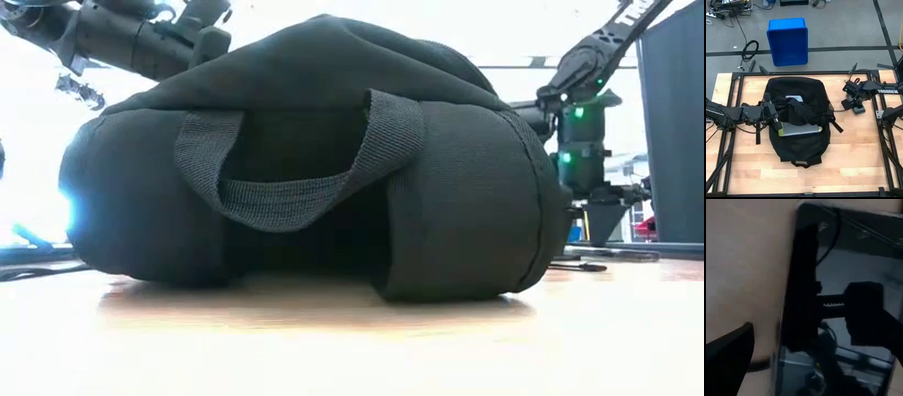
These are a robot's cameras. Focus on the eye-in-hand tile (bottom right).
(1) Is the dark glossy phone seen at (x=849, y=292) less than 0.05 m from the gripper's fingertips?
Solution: yes
